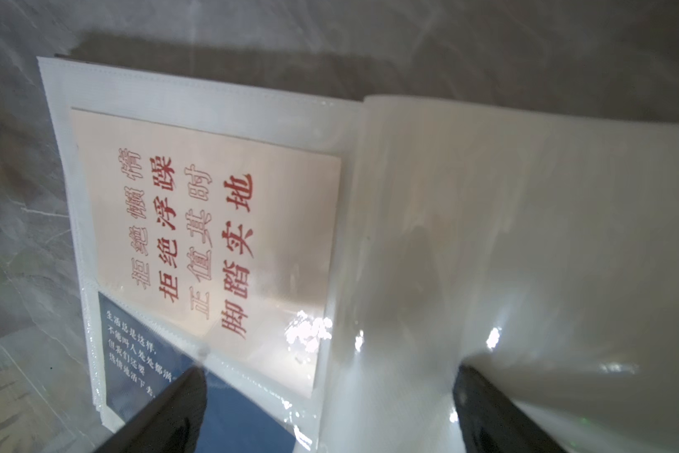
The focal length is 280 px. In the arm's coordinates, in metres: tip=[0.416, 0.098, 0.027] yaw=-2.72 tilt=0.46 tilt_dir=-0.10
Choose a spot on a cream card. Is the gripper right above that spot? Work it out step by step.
Cream card: pixel (216, 211)
Going straight down, the gripper lands at: (342, 360)
Offset right in the image ≈ -0.051 m
Offset up in the image ≈ 0.050 m
Image right, in the arm's axes = (cos(yaw), sin(yaw)) = (cos(-2.72), sin(-2.72)) = (-0.912, -0.409)
Image up, in the arm's axes = (-sin(yaw), cos(yaw)) = (0.409, -0.912)
Move = offset right × image right + offset up × image up = -0.051 × (-0.912, -0.409) + 0.050 × (0.409, -0.912) = (0.067, -0.025) m
Goal = tip + move = (0.416, 0.098) + (0.067, -0.025) = (0.483, 0.073) m
Distance to move = √(0.067² + (-0.025)²) = 0.072 m
Lined up (within 0.02 m)? 0.072 ≥ 0.02, so no
